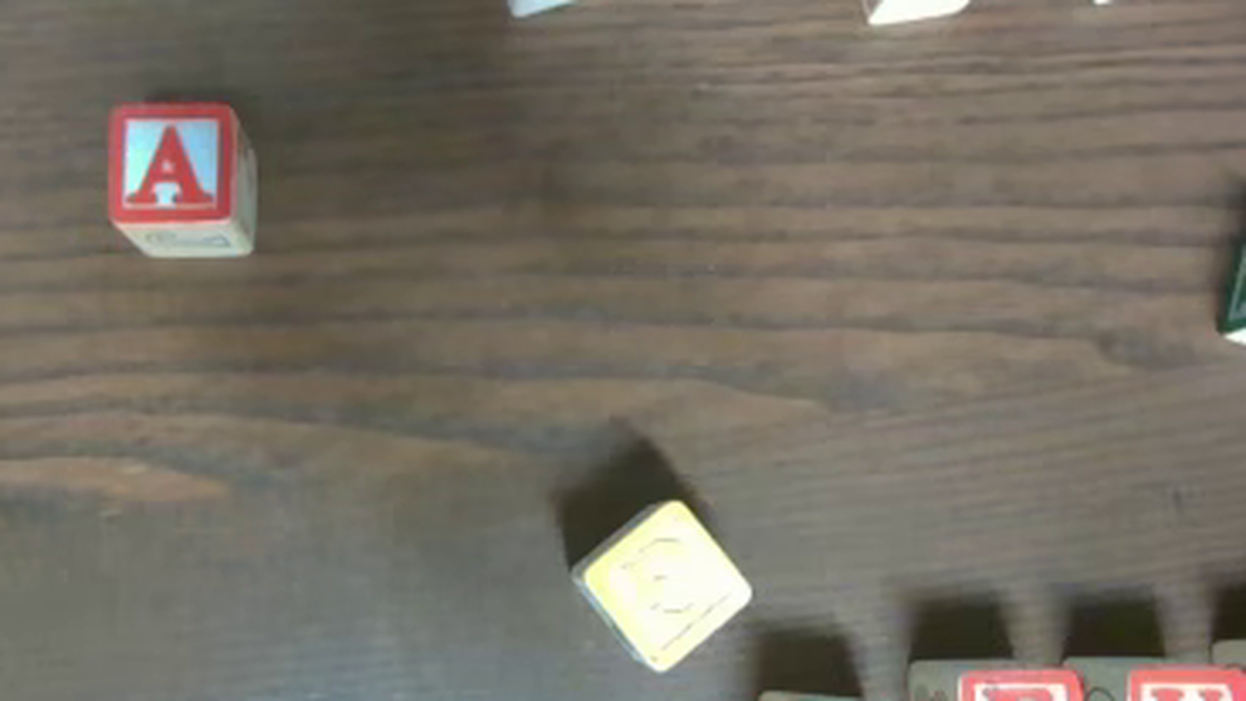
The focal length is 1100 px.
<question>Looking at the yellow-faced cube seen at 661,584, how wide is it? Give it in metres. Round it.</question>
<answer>0.03 metres</answer>
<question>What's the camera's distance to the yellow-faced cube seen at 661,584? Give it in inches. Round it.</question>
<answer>10 inches</answer>
